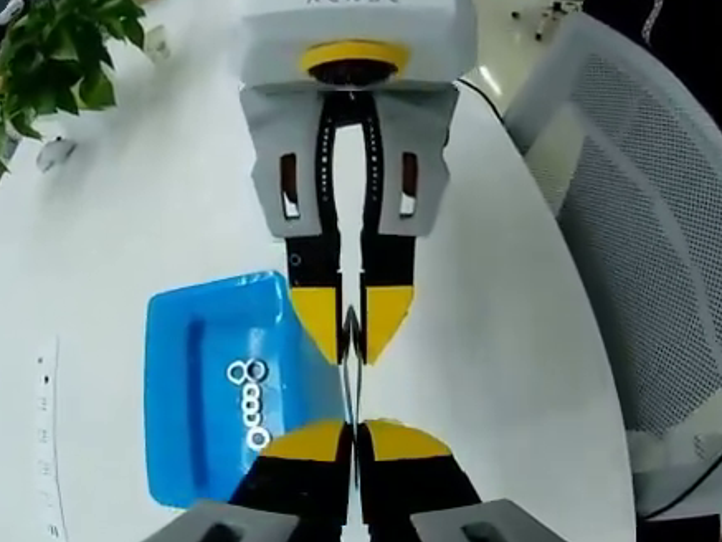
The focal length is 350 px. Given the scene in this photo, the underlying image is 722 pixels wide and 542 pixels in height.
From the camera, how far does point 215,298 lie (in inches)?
10.07

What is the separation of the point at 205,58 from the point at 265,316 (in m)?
0.541

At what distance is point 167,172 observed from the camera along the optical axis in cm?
38.7

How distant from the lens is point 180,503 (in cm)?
17.7

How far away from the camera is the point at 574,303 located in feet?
0.823

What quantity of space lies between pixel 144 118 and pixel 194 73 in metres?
0.122

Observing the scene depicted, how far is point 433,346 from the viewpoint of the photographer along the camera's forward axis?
256 mm

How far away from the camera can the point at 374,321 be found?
0.155 meters

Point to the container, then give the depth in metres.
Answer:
[189, 413], 0.248 metres

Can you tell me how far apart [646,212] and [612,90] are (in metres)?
0.115

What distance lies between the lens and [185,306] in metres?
0.262

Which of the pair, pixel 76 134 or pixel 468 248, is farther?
pixel 76 134

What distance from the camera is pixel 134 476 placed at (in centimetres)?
23.1

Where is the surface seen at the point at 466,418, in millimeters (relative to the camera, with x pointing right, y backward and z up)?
(77, -228, -107)

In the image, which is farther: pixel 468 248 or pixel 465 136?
pixel 465 136

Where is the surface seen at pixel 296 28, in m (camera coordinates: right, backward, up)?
(-0.013, -0.059, 0.050)

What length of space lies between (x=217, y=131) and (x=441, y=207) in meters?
0.307

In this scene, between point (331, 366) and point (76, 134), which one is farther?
point (76, 134)

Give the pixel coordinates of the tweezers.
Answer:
(349, 387)
